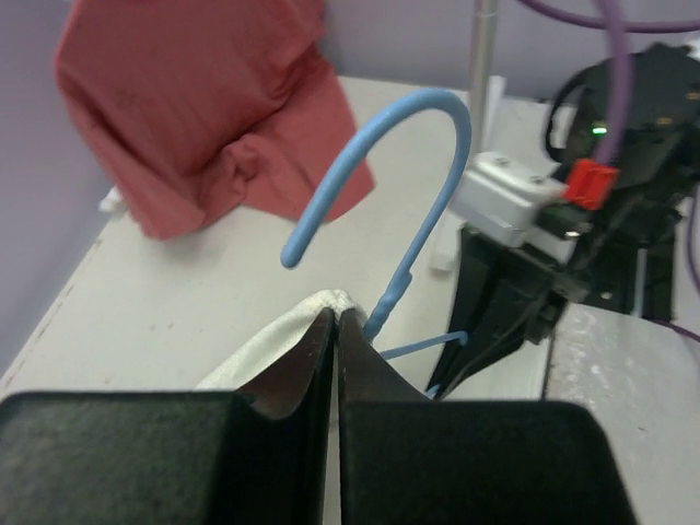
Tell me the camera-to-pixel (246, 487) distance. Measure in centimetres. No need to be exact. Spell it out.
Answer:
Four centimetres.
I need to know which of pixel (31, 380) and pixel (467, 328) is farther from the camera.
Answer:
Pixel (31, 380).
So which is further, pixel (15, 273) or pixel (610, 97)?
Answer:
Pixel (15, 273).
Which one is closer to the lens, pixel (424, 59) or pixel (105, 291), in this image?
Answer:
Pixel (105, 291).
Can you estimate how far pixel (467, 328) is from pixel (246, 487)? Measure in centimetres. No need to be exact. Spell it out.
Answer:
Twenty-six centimetres.
